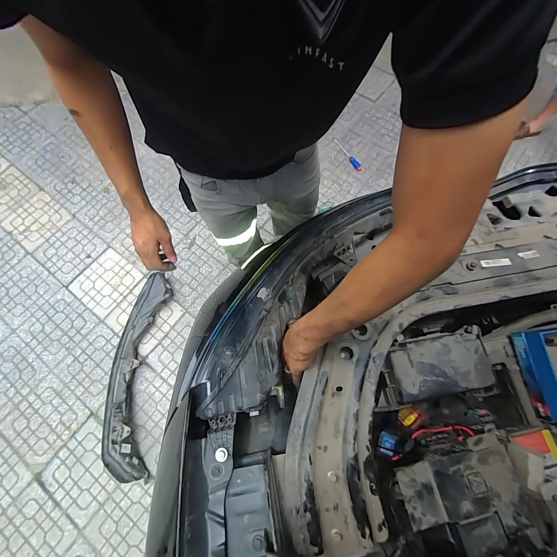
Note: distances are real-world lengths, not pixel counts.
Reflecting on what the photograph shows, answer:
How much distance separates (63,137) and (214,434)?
2.024 m

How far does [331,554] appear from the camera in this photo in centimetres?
40.3

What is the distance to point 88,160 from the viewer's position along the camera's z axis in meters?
1.594

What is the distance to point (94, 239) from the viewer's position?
4.789 feet

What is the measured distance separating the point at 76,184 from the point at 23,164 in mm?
352

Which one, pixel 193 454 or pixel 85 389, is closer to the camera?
pixel 193 454

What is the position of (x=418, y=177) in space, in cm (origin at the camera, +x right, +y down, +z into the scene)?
(12.2, -8.8, 23.8)

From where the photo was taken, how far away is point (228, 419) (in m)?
0.441

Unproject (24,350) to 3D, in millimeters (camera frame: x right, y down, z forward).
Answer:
(-1183, 333, 1272)

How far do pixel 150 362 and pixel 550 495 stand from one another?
4.348 ft

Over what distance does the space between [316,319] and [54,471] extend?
4.598ft

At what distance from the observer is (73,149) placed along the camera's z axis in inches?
63.94

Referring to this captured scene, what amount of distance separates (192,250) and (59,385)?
2.788ft

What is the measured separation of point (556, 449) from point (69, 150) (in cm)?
232.0

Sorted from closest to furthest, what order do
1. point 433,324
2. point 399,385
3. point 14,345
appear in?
point 399,385 < point 433,324 < point 14,345

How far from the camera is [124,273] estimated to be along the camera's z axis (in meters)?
1.411

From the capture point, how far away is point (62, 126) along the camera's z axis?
5.422 feet

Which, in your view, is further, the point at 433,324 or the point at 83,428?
the point at 83,428

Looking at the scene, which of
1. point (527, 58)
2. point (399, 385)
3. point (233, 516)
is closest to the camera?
point (527, 58)

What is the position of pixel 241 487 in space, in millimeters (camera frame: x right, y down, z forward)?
(-54, 309, 403)

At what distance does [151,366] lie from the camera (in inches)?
50.03

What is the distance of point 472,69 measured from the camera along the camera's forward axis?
17.3cm
